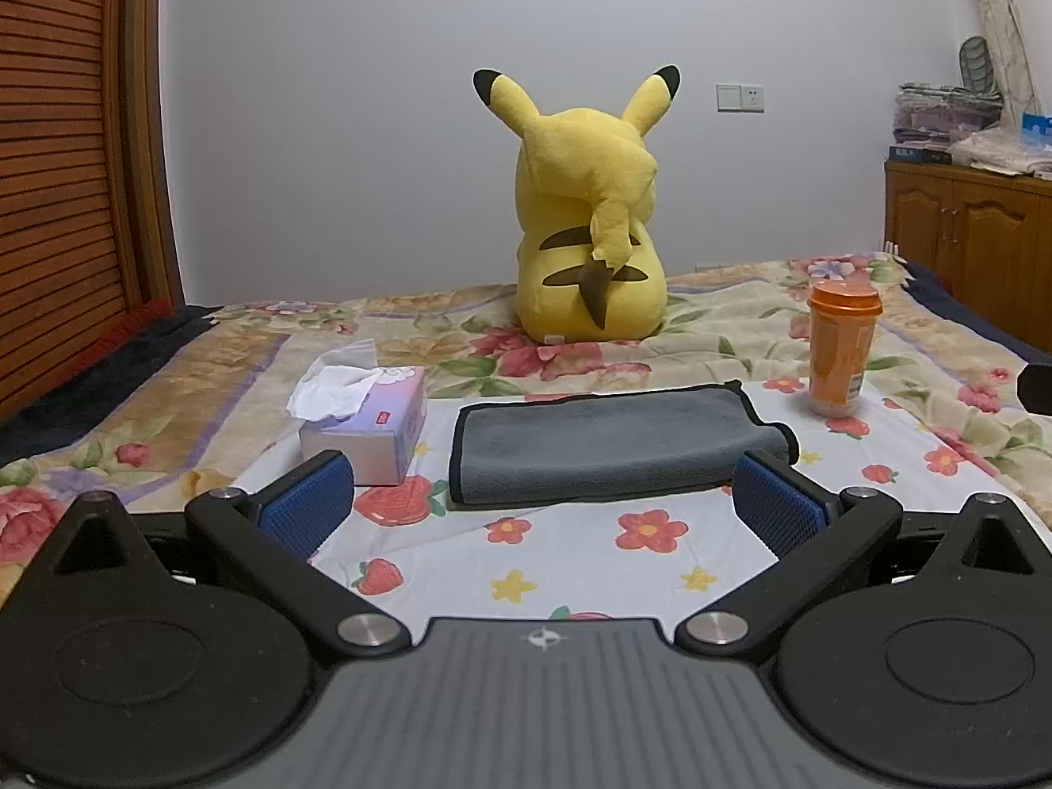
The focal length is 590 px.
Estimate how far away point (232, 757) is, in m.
0.035
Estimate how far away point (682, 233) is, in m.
1.916
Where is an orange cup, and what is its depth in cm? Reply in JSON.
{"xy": [843, 308], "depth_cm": 53.9}
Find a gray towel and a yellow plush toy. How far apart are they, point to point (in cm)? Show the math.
Gray towel: at (667, 441), depth ≈ 52.9 cm
Yellow plush toy: at (591, 280), depth ≈ 83.3 cm
Offset across the image ≈ 17.4 cm
Depth offset = 83.3 − 52.9 = 30.4 cm
Distance = √(offset across the image² + depth offset²) = √(17.4² + 30.4²) = 35.0 cm
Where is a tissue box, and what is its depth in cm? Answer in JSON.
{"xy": [380, 437], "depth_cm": 48.1}
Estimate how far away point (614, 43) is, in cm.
172.4
